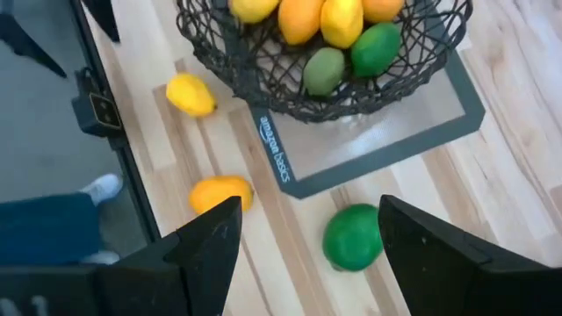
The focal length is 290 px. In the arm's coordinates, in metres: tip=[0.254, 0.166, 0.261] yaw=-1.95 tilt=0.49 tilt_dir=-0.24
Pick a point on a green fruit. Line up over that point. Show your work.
Green fruit: at (352, 244)
Spot straight below the gripper: (307, 200)
Gap right in the picture ≈ 0.049 m
Gap up in the picture ≈ -0.048 m
Picture right, in the arm's axes = (cos(yaw), sin(yaw)) = (cos(-1.95), sin(-1.95)) = (-0.370, -0.929)
Picture up, in the arm's axes = (-sin(yaw), cos(yaw)) = (0.929, -0.370)
Move = gap right × picture right + gap up × picture up = 0.049 × (-0.370, -0.929) + (-0.048) × (0.929, -0.370) = (-0.063, -0.028) m
Target = tip + move = (0.254, 0.166) + (-0.063, -0.028) = (0.191, 0.138) m
Length of the move = √((-0.063)² + (-0.028)²) = 0.069 m
Lined up to begin with (within 0.02 m)? 0.069 ≥ 0.02, so no
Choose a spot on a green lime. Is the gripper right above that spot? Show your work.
Green lime: at (322, 73)
Spot straight below the gripper: (307, 200)
Gap right in the picture ≈ 0.020 m
Gap up in the picture ≈ 0.156 m
Picture right, in the arm's axes = (cos(yaw), sin(yaw)) = (cos(-1.95), sin(-1.95)) = (-0.370, -0.929)
Picture up, in the arm's axes = (-sin(yaw), cos(yaw)) = (0.929, -0.370)
Move = gap right × picture right + gap up × picture up = 0.020 × (-0.370, -0.929) + 0.156 × (0.929, -0.370) = (0.138, -0.076) m
Target = tip + move = (0.254, 0.166) + (0.138, -0.076) = (0.392, 0.090) m
Length of the move = √(0.138² + (-0.076)²) = 0.158 m
Lined up (within 0.02 m)? 0.158 ≥ 0.02, so no
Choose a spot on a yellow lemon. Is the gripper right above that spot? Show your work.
Yellow lemon: at (346, 31)
Spot straight below the gripper: (307, 200)
Gap right in the picture ≈ 0.048 m
Gap up in the picture ≈ 0.203 m
Picture right, in the arm's axes = (cos(yaw), sin(yaw)) = (cos(-1.95), sin(-1.95)) = (-0.370, -0.929)
Picture up, in the arm's axes = (-sin(yaw), cos(yaw)) = (0.929, -0.370)
Move = gap right × picture right + gap up × picture up = 0.048 × (-0.370, -0.929) + 0.203 × (0.929, -0.370) = (0.171, -0.120) m
Target = tip + move = (0.254, 0.166) + (0.171, -0.120) = (0.425, 0.046) m
Length of the move = √(0.171² + (-0.120)²) = 0.209 m
Lined up (within 0.02 m)? 0.209 ≥ 0.02, so no
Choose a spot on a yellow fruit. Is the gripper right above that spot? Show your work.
Yellow fruit: at (217, 188)
Spot straight below the gripper: (307, 200)
Gap right in the picture ≈ -0.108 m
Gap up in the picture ≈ 0.015 m
Picture right, in the arm's axes = (cos(yaw), sin(yaw)) = (cos(-1.95), sin(-1.95)) = (-0.370, -0.929)
Picture up, in the arm's axes = (-sin(yaw), cos(yaw)) = (0.929, -0.370)
Move = gap right × picture right + gap up × picture up = -0.108 × (-0.370, -0.929) + 0.015 × (0.929, -0.370) = (0.054, 0.095) m
Target = tip + move = (0.254, 0.166) + (0.054, 0.095) = (0.308, 0.261) m
Length of the move = √(0.054² + 0.095²) = 0.109 m
Lined up (within 0.02 m)? 0.109 ≥ 0.02, so no
